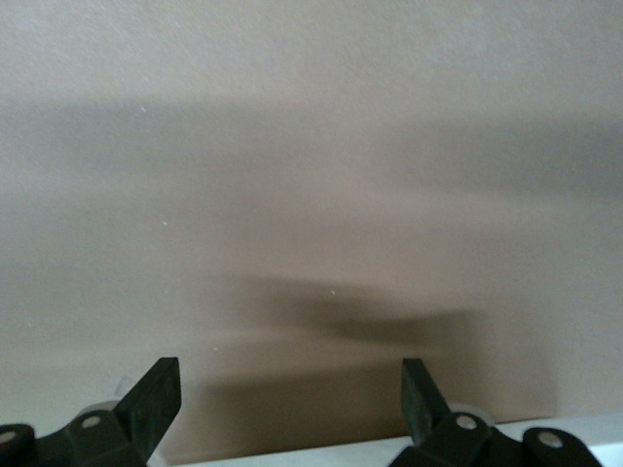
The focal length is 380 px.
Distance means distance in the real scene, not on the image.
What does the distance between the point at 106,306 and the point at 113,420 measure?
0.130 metres

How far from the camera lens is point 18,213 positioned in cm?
20.1

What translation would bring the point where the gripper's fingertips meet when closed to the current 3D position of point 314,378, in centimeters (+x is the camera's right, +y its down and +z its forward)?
(1.1, 2.4, 6.5)

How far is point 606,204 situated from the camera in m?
0.174

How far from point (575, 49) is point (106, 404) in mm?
324

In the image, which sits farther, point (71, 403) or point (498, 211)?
point (71, 403)

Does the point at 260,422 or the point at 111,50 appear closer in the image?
the point at 111,50

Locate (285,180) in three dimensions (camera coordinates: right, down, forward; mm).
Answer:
(-14, -28, 182)

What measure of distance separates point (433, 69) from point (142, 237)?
16.4 centimetres

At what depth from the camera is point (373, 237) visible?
0.190 m

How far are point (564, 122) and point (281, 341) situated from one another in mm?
178

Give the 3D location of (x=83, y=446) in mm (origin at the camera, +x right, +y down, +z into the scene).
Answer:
(-60, 54, 97)

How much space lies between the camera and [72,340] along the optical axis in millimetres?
232

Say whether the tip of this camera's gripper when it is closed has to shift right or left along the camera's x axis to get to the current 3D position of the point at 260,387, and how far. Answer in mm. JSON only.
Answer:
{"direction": "left", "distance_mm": 23}

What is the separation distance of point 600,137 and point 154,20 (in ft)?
0.652

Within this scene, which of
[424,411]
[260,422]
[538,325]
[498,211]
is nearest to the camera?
[424,411]

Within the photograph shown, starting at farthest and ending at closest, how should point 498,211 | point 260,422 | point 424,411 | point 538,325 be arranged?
point 260,422, point 538,325, point 498,211, point 424,411

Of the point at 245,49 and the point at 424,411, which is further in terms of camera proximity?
the point at 245,49

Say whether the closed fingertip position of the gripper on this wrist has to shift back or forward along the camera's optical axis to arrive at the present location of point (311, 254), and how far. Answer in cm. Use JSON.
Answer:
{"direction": "forward", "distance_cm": 3.2}

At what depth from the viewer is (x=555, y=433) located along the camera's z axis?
10.1 cm

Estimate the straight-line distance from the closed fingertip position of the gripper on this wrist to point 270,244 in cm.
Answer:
6.8

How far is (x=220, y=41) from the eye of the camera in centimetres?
16.0

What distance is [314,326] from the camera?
8.41 inches

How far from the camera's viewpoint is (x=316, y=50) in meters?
0.159

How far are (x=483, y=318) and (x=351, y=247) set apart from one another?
0.082 metres

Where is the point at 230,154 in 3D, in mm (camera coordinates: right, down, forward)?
(-40, -40, 179)

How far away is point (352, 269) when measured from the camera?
198 millimetres
